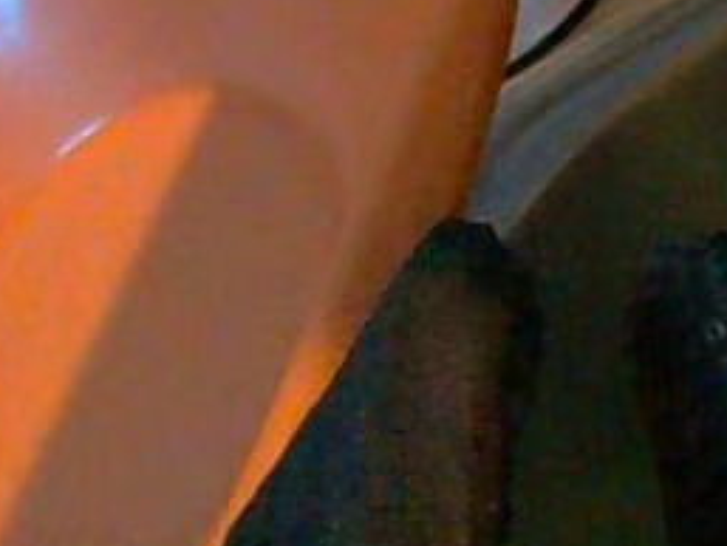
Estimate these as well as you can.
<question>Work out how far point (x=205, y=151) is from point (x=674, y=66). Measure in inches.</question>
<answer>8.9 inches</answer>
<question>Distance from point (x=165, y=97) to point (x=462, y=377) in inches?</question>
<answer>6.1 inches</answer>
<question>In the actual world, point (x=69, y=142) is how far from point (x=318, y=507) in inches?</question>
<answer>7.0 inches</answer>
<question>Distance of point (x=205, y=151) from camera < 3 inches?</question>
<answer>no</answer>
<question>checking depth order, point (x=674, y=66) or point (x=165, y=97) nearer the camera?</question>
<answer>point (x=165, y=97)</answer>
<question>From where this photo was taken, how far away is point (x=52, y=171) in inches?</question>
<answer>9.1 inches</answer>
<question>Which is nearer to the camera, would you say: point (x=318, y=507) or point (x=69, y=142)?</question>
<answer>point (x=318, y=507)</answer>
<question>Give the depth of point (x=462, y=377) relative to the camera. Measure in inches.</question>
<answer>3.0 inches</answer>
